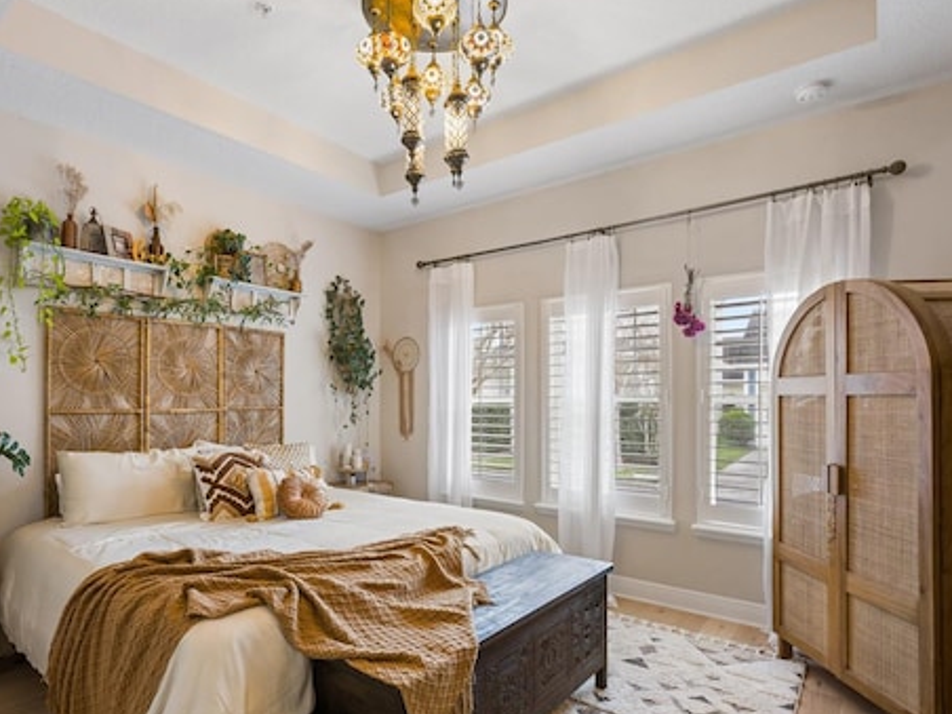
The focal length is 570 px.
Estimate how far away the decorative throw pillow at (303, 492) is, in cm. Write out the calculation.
Edge pixels: (275, 495), (327, 495)
Real span ≈ 28.8 cm
Apparent span = 327 − 275 = 52 px
Distance from the camera = focal length × real span ÷ apparent span = 570 × 28.8 ÷ 52 = 315.7 cm
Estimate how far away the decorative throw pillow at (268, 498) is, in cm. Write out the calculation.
Edge pixels: (266, 468), (266, 520)
Real span ≈ 28.0 cm
Apparent span = 520 − 468 = 52 px
Distance from the camera = focal length × real span ÷ apparent span = 570 × 28.0 ÷ 52 = 306.9 cm
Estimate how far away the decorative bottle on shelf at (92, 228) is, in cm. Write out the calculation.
Edge pixels: (91, 207), (96, 253)
Real span ≈ 26.4 cm
Apparent span = √((96 − 91)² + (253 − 207)²) = 46 px
Distance from the camera = focal length × real span ÷ apparent span = 570 × 26.4 ÷ 46 = 327.1 cm
